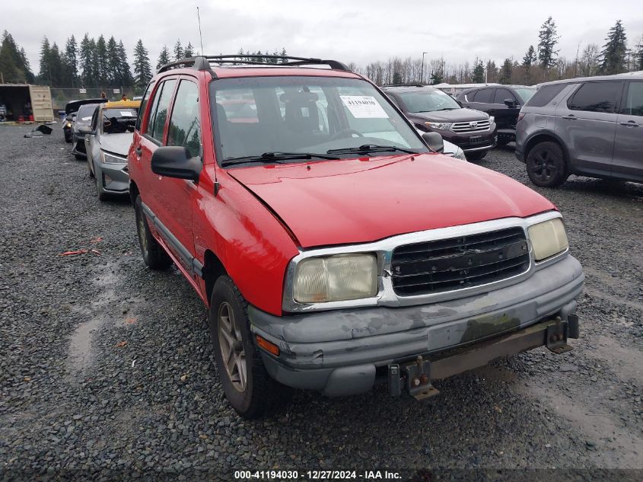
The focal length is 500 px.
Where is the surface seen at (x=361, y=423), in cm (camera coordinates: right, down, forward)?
(22, 101, 277)

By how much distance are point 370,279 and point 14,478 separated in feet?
6.46

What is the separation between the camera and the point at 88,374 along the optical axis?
334 centimetres

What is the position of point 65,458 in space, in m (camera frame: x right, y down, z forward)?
(-1.30, 1.11, 2.55)

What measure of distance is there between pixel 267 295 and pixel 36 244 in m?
5.30

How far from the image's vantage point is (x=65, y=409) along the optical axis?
296 centimetres

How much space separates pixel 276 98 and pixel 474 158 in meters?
9.62

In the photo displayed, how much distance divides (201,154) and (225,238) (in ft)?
2.59

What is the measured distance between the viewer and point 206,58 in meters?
4.00

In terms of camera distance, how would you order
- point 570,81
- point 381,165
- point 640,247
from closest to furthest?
point 381,165 → point 640,247 → point 570,81

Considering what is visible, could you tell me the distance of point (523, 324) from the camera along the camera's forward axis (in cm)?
246

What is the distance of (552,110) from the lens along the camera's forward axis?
8.45m

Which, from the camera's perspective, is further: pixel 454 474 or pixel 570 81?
pixel 570 81

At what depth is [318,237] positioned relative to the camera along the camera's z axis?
219 centimetres

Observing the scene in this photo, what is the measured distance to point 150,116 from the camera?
4.65 meters

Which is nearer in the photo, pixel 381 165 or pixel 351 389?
pixel 351 389

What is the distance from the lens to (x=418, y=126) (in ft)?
37.1

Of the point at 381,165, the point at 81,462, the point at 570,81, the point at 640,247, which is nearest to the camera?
the point at 81,462

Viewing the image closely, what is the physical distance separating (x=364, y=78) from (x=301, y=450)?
116 inches

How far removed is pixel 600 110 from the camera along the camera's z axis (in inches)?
305

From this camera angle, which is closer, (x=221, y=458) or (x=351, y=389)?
(x=351, y=389)

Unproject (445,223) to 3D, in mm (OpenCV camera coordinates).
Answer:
(575, -81, 2320)

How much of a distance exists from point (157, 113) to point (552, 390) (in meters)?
3.77
